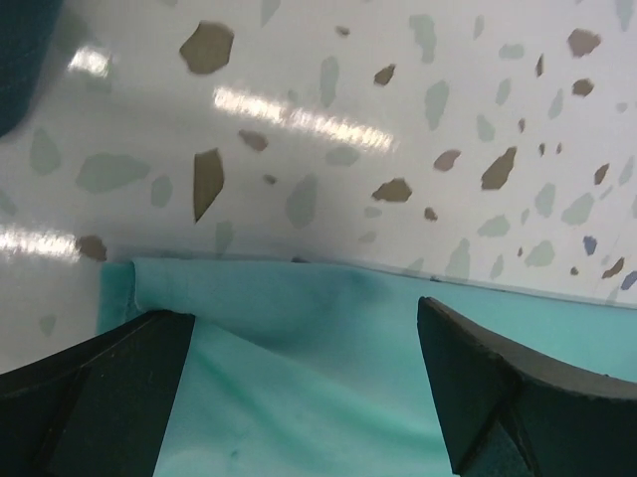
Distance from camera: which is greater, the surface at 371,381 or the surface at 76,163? the surface at 371,381
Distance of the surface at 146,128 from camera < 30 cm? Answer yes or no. yes
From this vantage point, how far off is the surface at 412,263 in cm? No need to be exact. 19 cm
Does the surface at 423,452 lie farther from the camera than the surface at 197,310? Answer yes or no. yes
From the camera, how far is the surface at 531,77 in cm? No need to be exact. 18 cm
